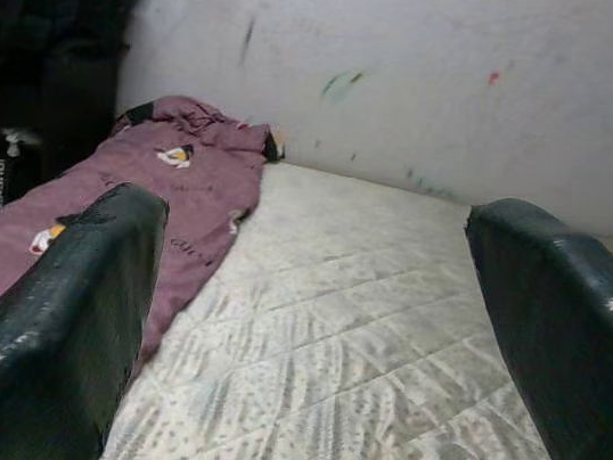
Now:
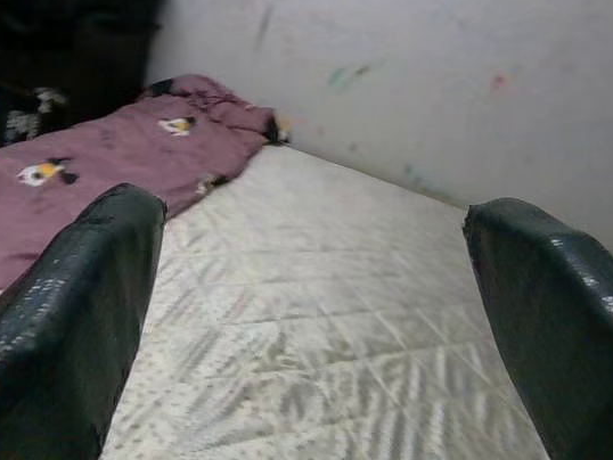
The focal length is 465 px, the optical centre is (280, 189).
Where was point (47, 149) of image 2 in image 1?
[49, 207]
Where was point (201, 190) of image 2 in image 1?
[233, 230]
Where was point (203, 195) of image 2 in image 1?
[236, 234]
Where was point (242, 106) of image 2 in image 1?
[232, 125]
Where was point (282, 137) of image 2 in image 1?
[279, 153]
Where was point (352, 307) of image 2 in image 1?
[438, 341]
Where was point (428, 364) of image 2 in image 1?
hidden
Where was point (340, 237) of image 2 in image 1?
[385, 259]
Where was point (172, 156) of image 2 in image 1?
[187, 194]
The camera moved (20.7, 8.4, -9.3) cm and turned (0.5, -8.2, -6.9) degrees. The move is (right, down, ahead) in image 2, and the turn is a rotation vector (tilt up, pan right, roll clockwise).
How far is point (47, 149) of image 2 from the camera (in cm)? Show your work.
Same point in image 1: (49, 207)
Lens distortion: small
Without the rotation = (49, 207) rotated by (-0.5, 8.2, 6.9) degrees = (126, 187)
Disparity in x = 126 − 47 = 79 px
Pixels from centre = 126 − 280 = -154 px
Depth = (focal length × move right − pixels from centre × move ahead) / disparity = (465 × 20.7 − (-154) × (-9.3)) / 79 = (9625.5 − 1432.2) / 79 = 8193.3 / 79 = 103.7 cm
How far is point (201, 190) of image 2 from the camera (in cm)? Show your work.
Same point in image 1: (233, 230)
Lens distortion: small
Without the rotation = (233, 230) rotated by (-0.5, 8.2, 6.9) degrees = (295, 232)
Disparity in x = 295 − 201 = 94 px
Pixels from centre = 295 − 280 = 15 px
Depth = (focal length × move right − pixels from centre × move ahead) / disparity = (465 × 20.7 − 15 × (-9.3)) / 94 = (9625.5 − (-139.5)) / 94 = 9765 / 94 = 103.9 cm
